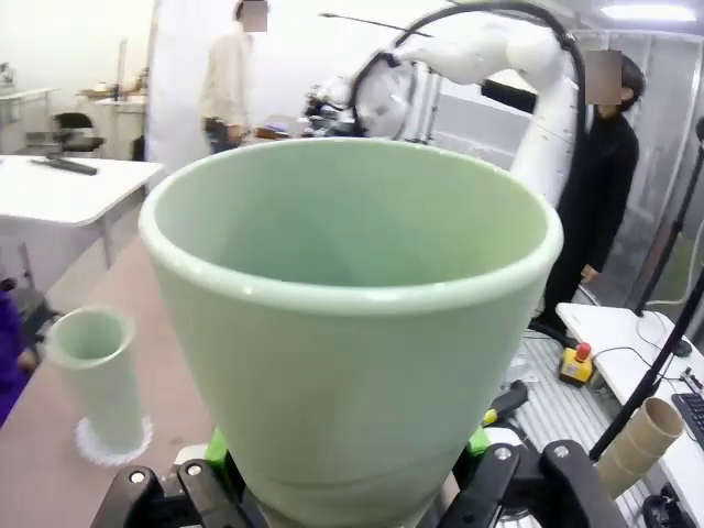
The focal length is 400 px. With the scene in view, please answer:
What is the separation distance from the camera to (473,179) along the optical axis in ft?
0.30

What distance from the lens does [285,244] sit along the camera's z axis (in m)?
0.11

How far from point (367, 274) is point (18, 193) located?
1.34 meters

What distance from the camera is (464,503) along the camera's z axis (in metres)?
0.08

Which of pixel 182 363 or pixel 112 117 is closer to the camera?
pixel 182 363

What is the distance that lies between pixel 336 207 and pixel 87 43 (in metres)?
4.32

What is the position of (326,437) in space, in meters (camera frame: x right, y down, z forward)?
(-0.003, 0.027, 0.063)

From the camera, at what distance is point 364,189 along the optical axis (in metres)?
0.11

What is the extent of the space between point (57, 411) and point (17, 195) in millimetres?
949

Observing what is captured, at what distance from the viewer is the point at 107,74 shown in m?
3.03

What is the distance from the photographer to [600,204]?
1.21 metres

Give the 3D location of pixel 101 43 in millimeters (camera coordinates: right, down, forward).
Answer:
(-2347, -2197, 2865)

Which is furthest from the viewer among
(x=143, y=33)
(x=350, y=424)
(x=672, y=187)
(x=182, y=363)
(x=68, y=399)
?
(x=143, y=33)

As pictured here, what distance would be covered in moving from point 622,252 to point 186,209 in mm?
2795

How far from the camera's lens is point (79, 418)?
15.46 inches

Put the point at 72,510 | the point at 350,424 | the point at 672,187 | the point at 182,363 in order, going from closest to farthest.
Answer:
the point at 350,424 < the point at 72,510 < the point at 182,363 < the point at 672,187

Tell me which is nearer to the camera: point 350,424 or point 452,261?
point 350,424

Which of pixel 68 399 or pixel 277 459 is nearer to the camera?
pixel 277 459

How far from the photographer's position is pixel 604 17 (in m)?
2.26

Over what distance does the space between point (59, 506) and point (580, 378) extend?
1039mm

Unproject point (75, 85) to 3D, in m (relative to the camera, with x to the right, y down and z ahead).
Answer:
(-2.702, -1.866, 3.015)

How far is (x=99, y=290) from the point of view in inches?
24.89

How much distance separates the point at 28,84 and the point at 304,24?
3.05 metres
